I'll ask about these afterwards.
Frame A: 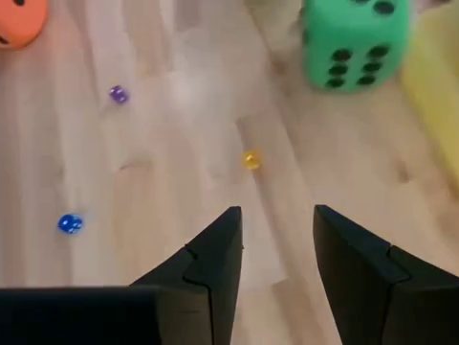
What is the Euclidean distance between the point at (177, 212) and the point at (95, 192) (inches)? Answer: They're about 3.3 inches apart.
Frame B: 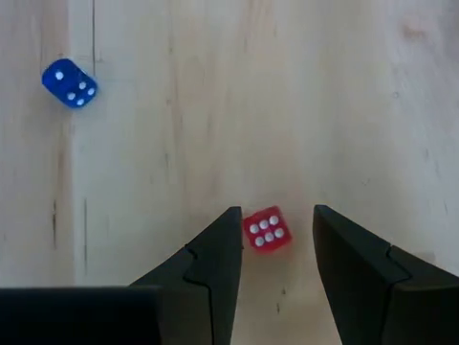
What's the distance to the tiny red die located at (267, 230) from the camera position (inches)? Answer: The depth is 4.5 inches.
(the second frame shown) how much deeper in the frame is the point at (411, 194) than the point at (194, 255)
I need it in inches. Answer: About 1.7 inches.
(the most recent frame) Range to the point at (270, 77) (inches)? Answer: About 5.0 inches.
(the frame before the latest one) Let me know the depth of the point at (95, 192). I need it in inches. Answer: 12.2 inches.
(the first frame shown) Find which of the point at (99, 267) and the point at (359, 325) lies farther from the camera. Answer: That's the point at (99, 267).
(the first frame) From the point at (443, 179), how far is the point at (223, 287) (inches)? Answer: Somewhere around 10.5 inches.
